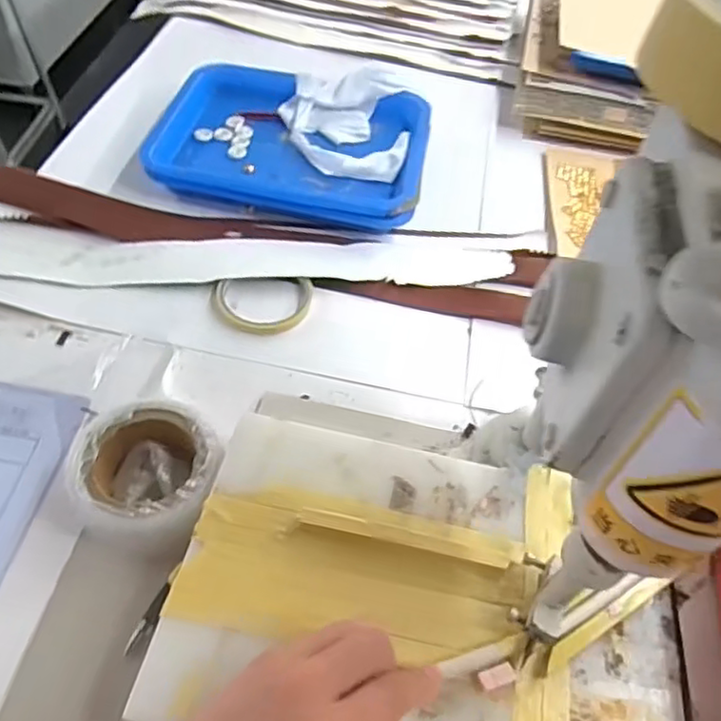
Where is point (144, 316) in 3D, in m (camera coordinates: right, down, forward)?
(-0.190, -0.039, 0.563)

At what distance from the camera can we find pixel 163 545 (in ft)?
1.370

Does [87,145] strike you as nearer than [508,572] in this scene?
No

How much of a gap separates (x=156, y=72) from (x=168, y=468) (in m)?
0.517

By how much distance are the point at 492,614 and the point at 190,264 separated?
406 mm

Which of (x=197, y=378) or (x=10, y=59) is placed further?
(x=10, y=59)

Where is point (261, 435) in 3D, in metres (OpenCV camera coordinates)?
(-0.068, 0.051, 0.442)

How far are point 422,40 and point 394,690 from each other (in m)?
0.837

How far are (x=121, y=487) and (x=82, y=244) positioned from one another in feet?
0.839

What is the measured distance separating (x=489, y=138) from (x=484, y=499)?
1.666 ft

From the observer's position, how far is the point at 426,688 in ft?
1.070

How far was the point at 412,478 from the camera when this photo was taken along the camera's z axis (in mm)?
433

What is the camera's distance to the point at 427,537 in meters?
0.406

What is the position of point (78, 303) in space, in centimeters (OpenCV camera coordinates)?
(-24.6, -4.9, 56.0)

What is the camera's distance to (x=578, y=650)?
0.370 m

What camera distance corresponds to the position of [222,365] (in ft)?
1.807

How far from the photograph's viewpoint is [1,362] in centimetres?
53.0

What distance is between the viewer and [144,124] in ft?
2.312

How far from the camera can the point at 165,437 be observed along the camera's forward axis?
18.71 inches

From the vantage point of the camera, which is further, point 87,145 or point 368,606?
point 87,145

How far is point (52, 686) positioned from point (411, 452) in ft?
0.864

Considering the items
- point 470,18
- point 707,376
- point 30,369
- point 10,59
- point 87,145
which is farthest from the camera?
point 10,59

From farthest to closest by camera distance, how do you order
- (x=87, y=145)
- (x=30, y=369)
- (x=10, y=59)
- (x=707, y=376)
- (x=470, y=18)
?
1. (x=10, y=59)
2. (x=470, y=18)
3. (x=87, y=145)
4. (x=30, y=369)
5. (x=707, y=376)
